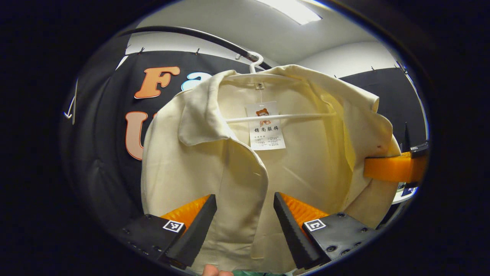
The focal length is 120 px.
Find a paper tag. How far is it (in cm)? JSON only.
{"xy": [264, 128], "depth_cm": 19.6}
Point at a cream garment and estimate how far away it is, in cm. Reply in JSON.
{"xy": [201, 162], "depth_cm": 17.9}
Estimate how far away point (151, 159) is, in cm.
15.1
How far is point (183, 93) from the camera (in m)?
0.196
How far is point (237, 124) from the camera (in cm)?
19.9
